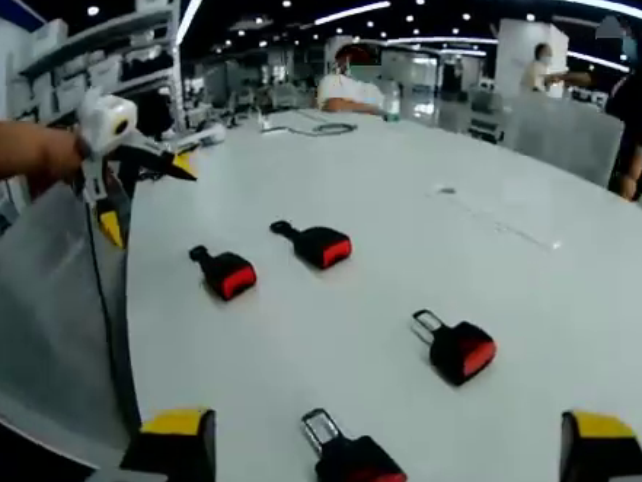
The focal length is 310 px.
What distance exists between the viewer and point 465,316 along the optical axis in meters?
0.299

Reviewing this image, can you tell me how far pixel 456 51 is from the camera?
468.8 centimetres

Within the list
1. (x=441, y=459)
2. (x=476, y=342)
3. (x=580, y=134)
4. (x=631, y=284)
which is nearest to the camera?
(x=441, y=459)

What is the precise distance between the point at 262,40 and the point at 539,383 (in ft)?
23.193

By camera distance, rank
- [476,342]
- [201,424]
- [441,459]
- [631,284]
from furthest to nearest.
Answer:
1. [631,284]
2. [476,342]
3. [441,459]
4. [201,424]

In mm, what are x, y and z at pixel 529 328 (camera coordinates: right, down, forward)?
(226, 92, 271)

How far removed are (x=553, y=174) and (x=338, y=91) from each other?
4.315 feet

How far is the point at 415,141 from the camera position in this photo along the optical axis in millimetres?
978

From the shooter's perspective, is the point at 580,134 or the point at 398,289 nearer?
the point at 398,289

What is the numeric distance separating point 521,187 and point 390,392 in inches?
25.36

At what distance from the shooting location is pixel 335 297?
0.343 metres

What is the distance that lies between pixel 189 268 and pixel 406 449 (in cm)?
36.5

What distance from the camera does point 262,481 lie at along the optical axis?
17.5 cm

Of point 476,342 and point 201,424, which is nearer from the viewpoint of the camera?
point 201,424

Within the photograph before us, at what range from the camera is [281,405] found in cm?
23.3

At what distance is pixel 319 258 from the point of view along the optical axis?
376 millimetres

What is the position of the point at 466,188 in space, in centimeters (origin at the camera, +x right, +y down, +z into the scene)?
(31.1, -12.2, 61.4)

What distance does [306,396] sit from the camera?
0.238 metres

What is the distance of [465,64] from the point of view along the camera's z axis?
4.521m

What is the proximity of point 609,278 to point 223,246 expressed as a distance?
615 millimetres

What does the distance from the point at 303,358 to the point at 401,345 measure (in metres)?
0.095

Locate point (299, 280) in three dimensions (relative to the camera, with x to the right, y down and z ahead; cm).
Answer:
(-2.7, 4.7, 37.5)

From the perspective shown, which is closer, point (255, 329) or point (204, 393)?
point (204, 393)
